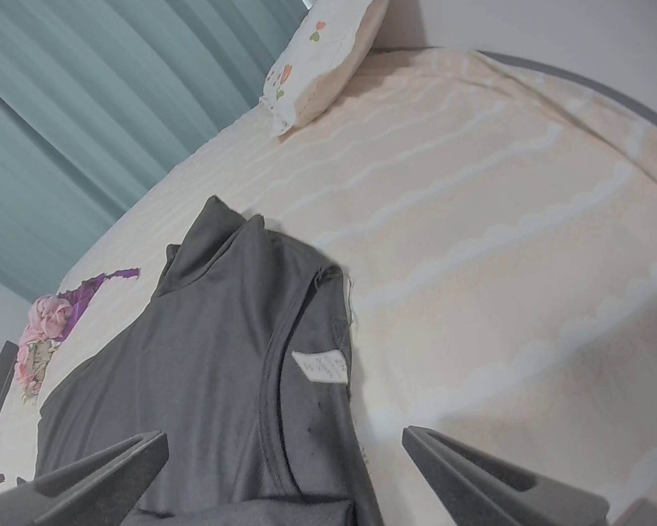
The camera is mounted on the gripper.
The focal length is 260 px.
Question: How far back from the lens is the spot at <305, 162>?
a) 51.5 cm
b) 35.5 cm
Answer: b

Question: Find the depth of the spot at <171, 478>.
a) 24.9 cm
b) 12.1 cm
Answer: b

Question: Let me check the distance from the spot at <305, 162> to the spot at <422, 313>.
a) 27.9 cm
b) 56.7 cm
Answer: a

Question: Please determine how far apart the spot at <389, 498> and the spot at <112, 380> are.
a) 32.0 cm
b) 122.2 cm
c) 62.6 cm
Answer: a

Question: I'm trying to figure out if the spot at <171, 100> or the spot at <112, 380> is closer to the camera. Which?
a) the spot at <171, 100>
b) the spot at <112, 380>
Answer: b

